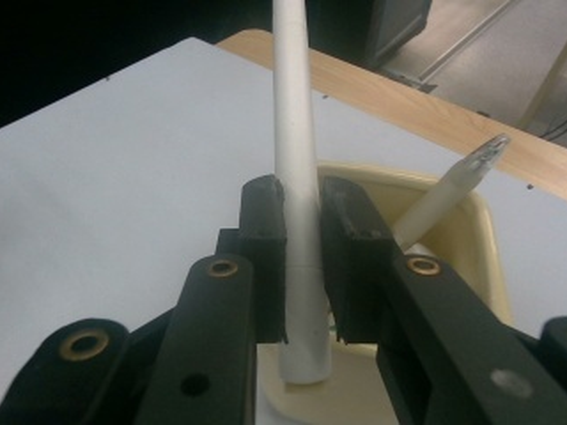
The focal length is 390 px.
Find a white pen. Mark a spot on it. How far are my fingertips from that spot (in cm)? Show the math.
Where the fingertips would meet: pixel (302, 242), depth ≈ 11.2 cm
White pen: pixel (466, 172), depth ≈ 13.9 cm
Ahead = object depth − fingertip depth = 13.9 − 11.2 = 2.7 cm
Right of the fingertips ≈ 6.2 cm
Down from the fingertips ≈ -2.3 cm
Straight-line distance = √(ahead² + right² + down²) = √(2.7² + 6.2² + (-2.3)²) = 7.1 cm
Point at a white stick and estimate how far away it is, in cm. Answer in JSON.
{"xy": [305, 353], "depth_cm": 8.2}
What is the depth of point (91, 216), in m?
0.287
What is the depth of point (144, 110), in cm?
37.4
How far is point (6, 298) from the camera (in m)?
0.244
